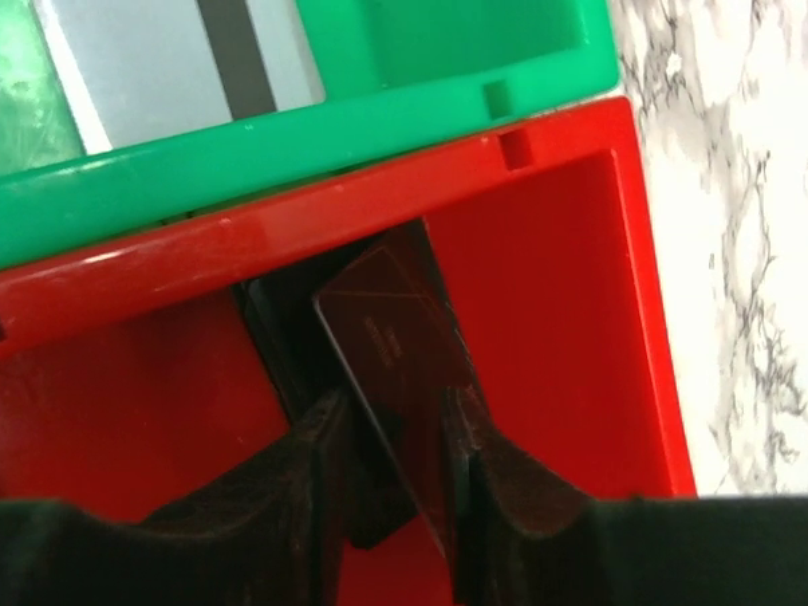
Looking at this image, which object is farther from the gripper's fingertips: the striped card near (x=186, y=47) or the dark credit card near (x=387, y=322)?

The striped card.

If the goal is clearance from the red bin near (x=548, y=268), is the correct sideways move for the gripper right or left?

Left.

To place the red bin near (x=548, y=268) at the striped card near (x=186, y=47), would a person move it down or up in the picture?

Up.

Is it true that advancing the gripper 40 mm would make its fingertips undershoot the red bin near (x=548, y=268)? Return a boolean.

False

